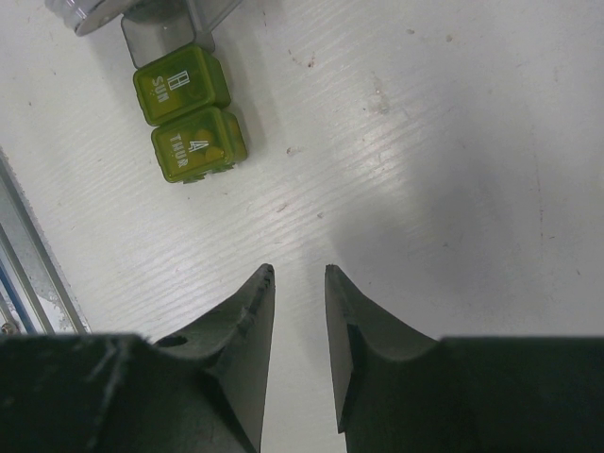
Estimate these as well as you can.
Prompt: Order point [361, 388] and point [421, 129] by distance to the camera: which is closest?
Response: point [361, 388]

Prompt: What's the range from the camera to point [540, 291]?
Response: 6.5in

Prompt: Has the white tabletop located at [453, 142] got more than 3in of space between it and the camera? (yes/no)
Response: yes

Prompt: Which has the lower depth value, point [281, 74] or point [134, 164]?
Response: point [281, 74]

Prompt: Say whether point [254, 269] sits closer to the lens than point [9, 169] does. (yes/no)
Response: yes

